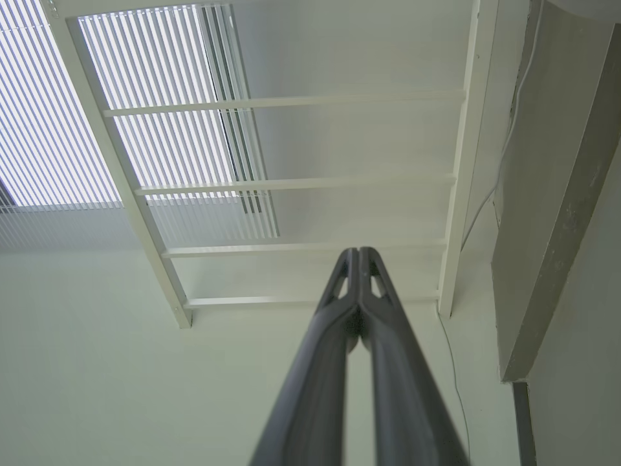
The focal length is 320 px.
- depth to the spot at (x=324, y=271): 106cm.
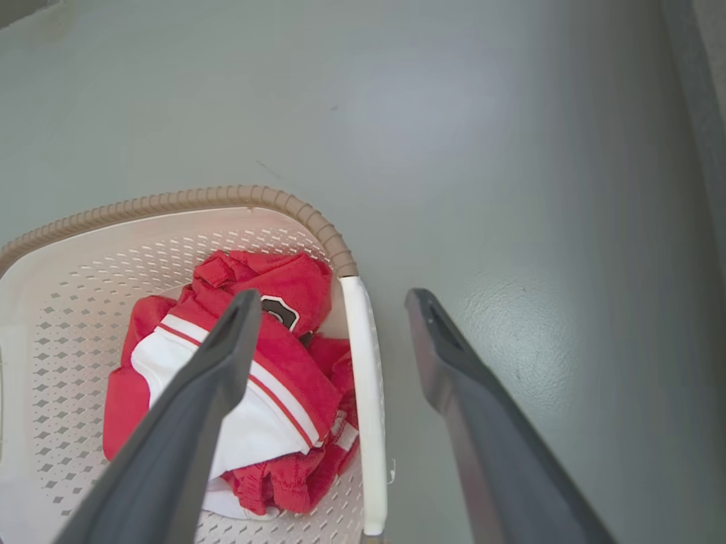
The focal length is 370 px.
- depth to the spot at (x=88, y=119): 45cm.
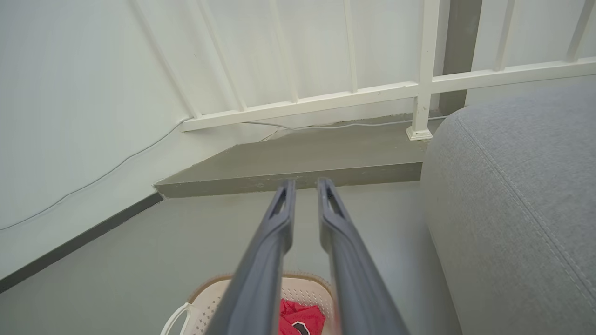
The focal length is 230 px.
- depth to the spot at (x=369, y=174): 71cm.
